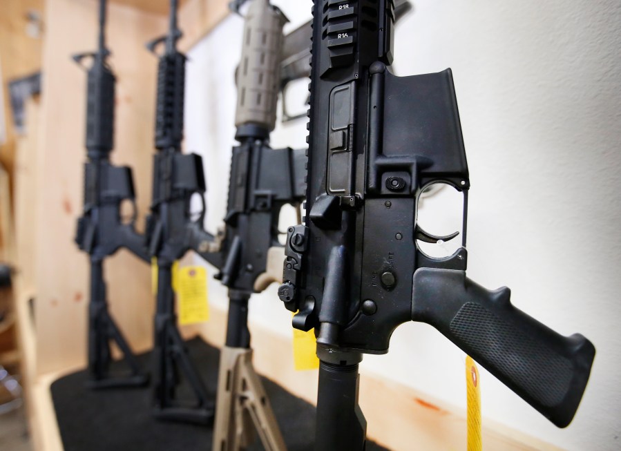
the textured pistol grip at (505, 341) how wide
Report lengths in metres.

0.035 m

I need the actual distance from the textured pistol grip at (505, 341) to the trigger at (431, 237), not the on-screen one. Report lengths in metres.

0.066 m

